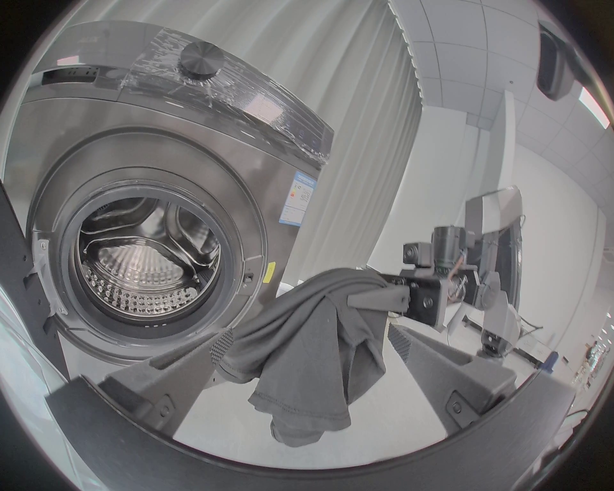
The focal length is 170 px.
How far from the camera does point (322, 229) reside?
1.236 metres

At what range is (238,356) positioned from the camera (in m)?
0.151

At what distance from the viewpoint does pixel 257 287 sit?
14.72 inches

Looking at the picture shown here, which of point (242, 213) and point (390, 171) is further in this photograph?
point (390, 171)

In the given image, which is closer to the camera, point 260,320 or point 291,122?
point 260,320

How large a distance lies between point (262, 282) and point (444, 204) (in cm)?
255.5

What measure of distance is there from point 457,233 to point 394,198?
7.870ft

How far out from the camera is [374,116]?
1.051 metres

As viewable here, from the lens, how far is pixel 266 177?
0.884ft

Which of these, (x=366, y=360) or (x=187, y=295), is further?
(x=187, y=295)

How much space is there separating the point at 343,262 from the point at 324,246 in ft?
1.872

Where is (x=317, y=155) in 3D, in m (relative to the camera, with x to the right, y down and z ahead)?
(0.021, -0.182, 0.309)

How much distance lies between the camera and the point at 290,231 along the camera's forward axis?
14.46 inches

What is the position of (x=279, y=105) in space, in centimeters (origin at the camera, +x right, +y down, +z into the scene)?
(-4.5, -22.8, 21.9)

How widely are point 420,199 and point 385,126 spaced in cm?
129.0

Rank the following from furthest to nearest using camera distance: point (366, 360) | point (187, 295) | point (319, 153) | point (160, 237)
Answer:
point (187, 295) > point (160, 237) > point (319, 153) > point (366, 360)

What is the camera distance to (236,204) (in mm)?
262

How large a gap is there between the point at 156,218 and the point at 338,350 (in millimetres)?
543

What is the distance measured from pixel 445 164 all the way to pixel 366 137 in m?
1.658

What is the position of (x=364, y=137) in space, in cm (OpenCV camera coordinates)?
(43.5, -81.9, 108.7)

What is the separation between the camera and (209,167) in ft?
0.676

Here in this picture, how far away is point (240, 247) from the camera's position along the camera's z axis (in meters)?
0.307

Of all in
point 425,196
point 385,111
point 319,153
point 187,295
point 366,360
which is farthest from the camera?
point 425,196
